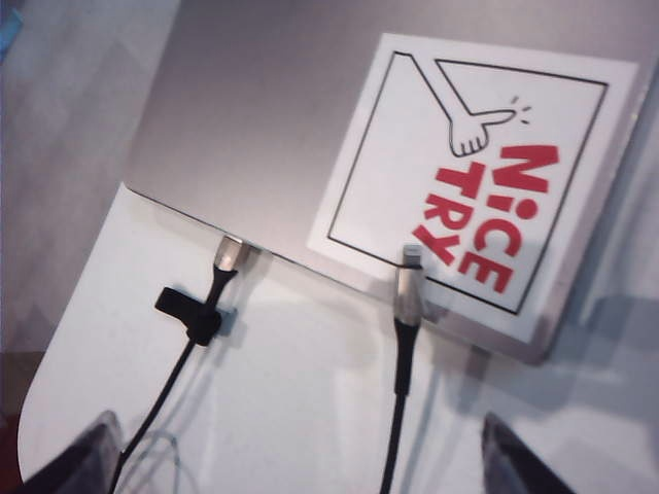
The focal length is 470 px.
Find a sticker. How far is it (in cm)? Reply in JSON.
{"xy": [470, 160], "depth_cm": 16.1}
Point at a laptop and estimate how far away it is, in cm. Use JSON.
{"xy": [340, 133], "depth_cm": 19.0}
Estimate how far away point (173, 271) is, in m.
0.257
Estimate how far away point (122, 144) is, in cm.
144.6
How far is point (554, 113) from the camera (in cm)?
15.0
